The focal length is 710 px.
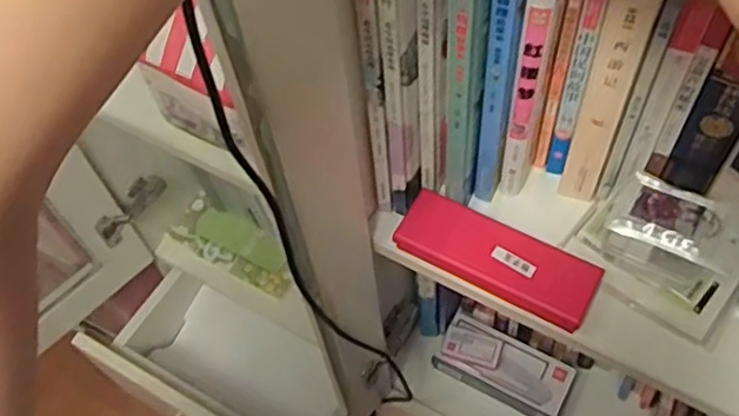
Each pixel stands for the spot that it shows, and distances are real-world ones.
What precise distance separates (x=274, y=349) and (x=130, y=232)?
0.372 meters

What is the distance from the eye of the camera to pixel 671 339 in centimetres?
55.8

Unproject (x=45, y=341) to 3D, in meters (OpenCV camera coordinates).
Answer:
(-0.425, 0.175, 0.955)

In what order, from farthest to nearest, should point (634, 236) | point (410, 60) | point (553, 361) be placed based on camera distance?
point (553, 361) → point (634, 236) → point (410, 60)

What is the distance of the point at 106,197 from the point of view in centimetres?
90.4

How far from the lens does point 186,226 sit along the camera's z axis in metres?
1.055

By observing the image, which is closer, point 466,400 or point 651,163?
point 651,163

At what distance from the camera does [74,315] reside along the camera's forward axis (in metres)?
0.971

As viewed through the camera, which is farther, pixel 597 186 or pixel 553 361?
pixel 553 361

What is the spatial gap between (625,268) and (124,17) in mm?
486

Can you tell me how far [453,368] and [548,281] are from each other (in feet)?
1.222

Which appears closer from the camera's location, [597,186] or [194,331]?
[597,186]

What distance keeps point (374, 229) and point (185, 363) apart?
0.655 metres

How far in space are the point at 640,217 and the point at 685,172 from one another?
0.067 metres

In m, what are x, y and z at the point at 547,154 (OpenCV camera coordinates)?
(0.156, -0.046, 0.619)

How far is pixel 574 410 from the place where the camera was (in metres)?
0.881

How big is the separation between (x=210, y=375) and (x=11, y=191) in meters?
1.064

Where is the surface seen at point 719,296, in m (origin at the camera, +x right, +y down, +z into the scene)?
(0.278, 0.070, 0.558)

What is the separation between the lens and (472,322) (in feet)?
2.971

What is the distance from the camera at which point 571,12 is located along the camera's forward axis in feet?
1.601

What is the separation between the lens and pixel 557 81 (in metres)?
0.547

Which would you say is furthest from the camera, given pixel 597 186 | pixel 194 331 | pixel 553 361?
pixel 194 331

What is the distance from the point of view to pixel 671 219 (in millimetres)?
537
